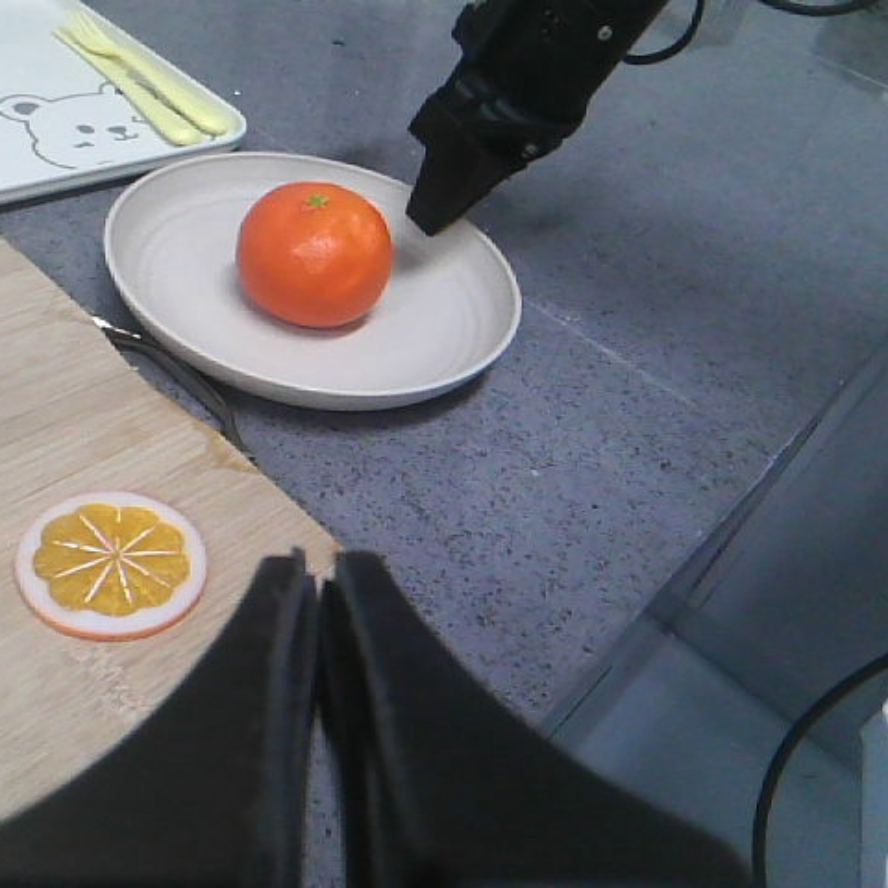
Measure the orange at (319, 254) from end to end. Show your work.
Actual size ~ 7.1 cm
Edge pixels: (237, 254), (393, 254)
Size in the image = 393 - 237 = 156 px
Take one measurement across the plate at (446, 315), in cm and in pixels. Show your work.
Actual size ~ 19.2 cm
Edge pixels: (104, 240), (516, 323)
Size in the image = sqrt((516 - 104)**2 + (323 - 240)**2) = 420 px
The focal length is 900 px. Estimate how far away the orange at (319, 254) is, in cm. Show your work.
Depth = focal length * actual size / size in the image = 900 * 7.1 / 156 = 41.0 cm
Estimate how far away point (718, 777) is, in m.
1.271
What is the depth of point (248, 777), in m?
0.068
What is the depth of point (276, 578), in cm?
11.3
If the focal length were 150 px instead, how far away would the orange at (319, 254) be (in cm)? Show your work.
Depth = focal length * actual size / size in the image = 150 * 7.1 / 156 = 6.8 cm
